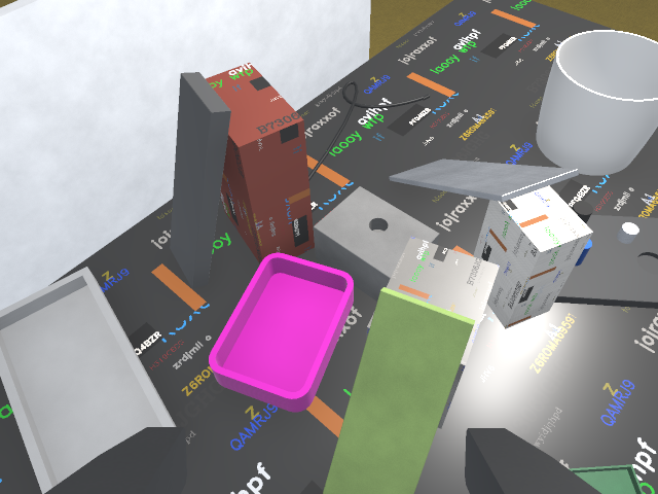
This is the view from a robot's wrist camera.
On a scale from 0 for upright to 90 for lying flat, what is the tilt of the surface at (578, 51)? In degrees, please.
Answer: 1°
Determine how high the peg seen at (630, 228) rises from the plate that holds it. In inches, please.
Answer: 0.6 inches
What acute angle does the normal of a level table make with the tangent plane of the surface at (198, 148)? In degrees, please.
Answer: 18°
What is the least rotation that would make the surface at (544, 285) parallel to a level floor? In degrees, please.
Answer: 90°
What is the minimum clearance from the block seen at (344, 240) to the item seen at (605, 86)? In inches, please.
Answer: 8.9 inches
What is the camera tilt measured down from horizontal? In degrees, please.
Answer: 52°
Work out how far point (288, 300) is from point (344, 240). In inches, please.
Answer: 3.5 inches
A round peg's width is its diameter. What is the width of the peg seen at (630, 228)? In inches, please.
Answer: 0.7 inches
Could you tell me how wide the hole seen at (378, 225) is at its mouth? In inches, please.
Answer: 0.8 inches
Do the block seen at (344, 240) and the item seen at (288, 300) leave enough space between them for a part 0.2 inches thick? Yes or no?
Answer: yes
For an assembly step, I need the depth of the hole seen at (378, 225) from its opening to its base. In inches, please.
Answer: 0.7 inches
